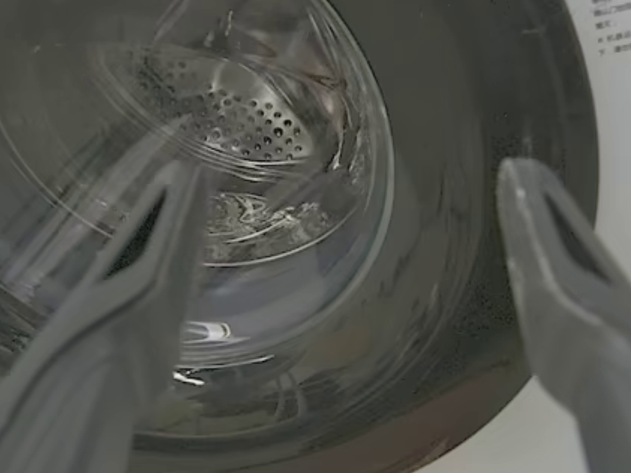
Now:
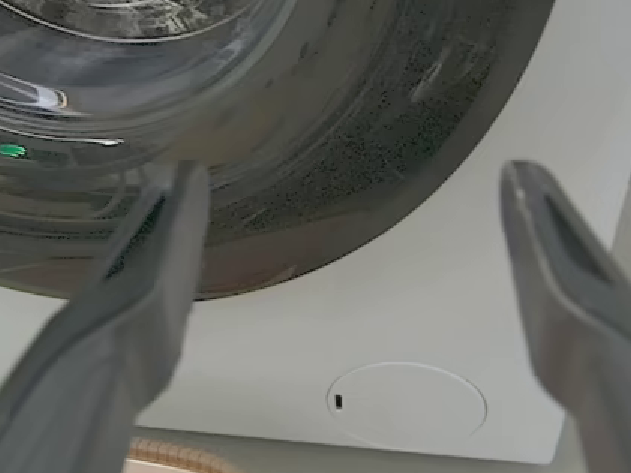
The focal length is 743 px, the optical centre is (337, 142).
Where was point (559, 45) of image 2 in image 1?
[621, 202]
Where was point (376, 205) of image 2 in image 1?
[499, 375]
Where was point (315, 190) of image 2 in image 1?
[442, 372]
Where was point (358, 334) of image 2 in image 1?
out of view
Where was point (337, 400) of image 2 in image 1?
out of view
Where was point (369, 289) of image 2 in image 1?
[516, 448]
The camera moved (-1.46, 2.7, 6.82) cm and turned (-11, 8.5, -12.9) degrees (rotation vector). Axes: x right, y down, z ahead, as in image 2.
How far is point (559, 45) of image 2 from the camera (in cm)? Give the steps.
Match in image 1: (621, 202)
Lens distortion: small
Corrected for the turn = (621, 202) rotated by (11, -8.5, 12.9) degrees = (497, 107)
Disparity in x = 497 - 559 = -62 px
Pixels from centre = 497 - 337 = 160 px
Depth = (focal length · move right - pixels from centre · move ahead) / disparity = (743 · (-1.46) - 160 · 6.82) / (-62) = (-1084.78 - 1091.2) / (-62) = -2175.98 / (-62) = 35.1 cm
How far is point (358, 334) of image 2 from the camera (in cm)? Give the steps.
Match in image 1: out of view, so can't triangulate
Depth by eye ≈ 49.8 cm
